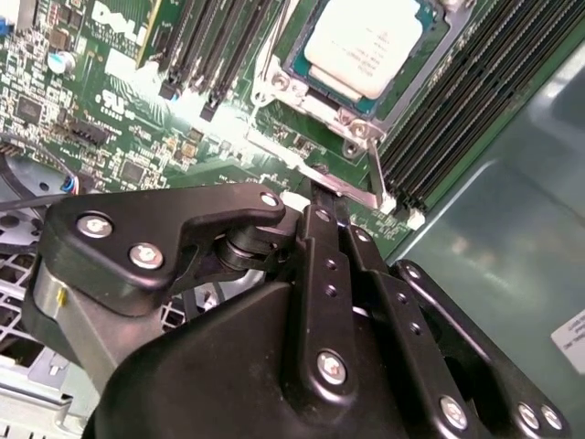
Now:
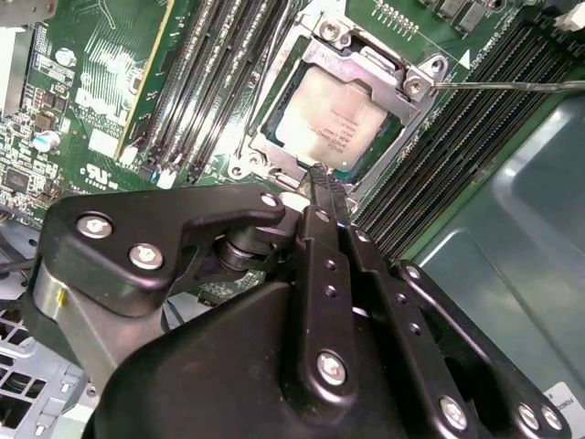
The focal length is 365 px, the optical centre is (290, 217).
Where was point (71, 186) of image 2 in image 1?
[86, 116]
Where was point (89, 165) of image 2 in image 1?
[105, 92]
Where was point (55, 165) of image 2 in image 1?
[69, 93]
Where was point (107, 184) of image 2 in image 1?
[123, 113]
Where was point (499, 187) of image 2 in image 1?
[537, 112]
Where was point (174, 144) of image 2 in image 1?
[195, 65]
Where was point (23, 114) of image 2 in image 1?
[36, 33]
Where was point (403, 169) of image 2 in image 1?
[435, 93]
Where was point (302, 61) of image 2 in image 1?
out of view
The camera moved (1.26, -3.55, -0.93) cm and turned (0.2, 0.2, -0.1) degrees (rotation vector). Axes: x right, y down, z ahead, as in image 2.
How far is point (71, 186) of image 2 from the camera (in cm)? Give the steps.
In image 1: (86, 116)
Lens distortion: small
Corrected for the turn = (86, 116) rotated by (-0.2, -0.2, 0.1) degrees = (85, 117)
Disparity in y = 117 - 186 = -69 px
Pixels from centre = 117 - 217 = -100 px
Depth = (focal length * move down - pixels from centre * move ahead) / disparity = (365 * (-3.55) - (-100) * (-0.93)) / (-69) = (-1295.75 - 93) / (-69) = -1388.75 / (-69) = 20.1 cm
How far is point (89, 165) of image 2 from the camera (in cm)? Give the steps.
In image 1: (105, 92)
Lens distortion: small
Corrected for the turn = (105, 92) rotated by (-0.2, -0.2, 0.1) degrees = (104, 93)
Disparity in y = 93 - 165 = -72 px
Pixels from centre = 93 - 217 = -124 px
Depth = (focal length * move down - pixels from centre * move ahead) / disparity = (365 * (-3.55) - (-124) * (-0.93)) / (-72) = (-1295.75 - 115.32) / (-72) = -1411.07 / (-72) = 19.6 cm
